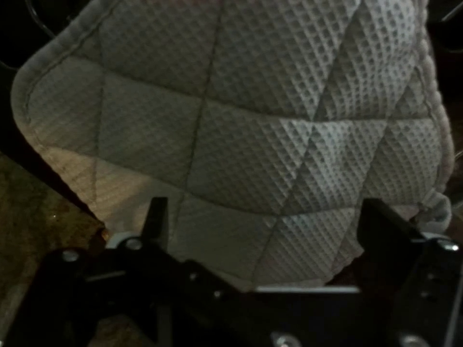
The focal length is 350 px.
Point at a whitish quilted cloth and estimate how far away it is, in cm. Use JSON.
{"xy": [245, 107], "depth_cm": 15.3}
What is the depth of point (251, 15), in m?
0.13
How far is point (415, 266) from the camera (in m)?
0.10
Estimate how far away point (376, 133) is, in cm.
16.5
